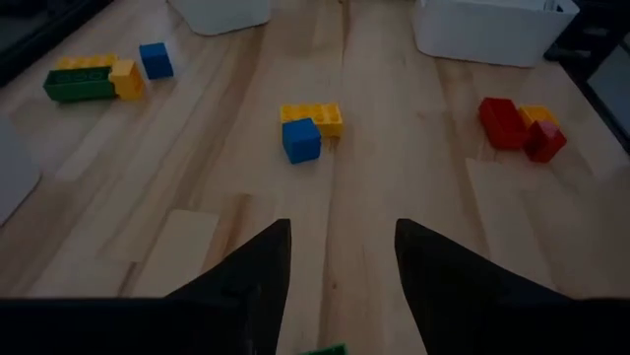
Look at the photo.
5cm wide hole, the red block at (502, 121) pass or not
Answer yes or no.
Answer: Yes
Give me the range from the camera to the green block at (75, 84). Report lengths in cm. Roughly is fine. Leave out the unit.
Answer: 34
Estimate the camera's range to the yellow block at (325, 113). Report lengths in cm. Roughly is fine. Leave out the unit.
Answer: 34
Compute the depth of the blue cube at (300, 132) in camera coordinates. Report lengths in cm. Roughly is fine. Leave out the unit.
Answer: 30
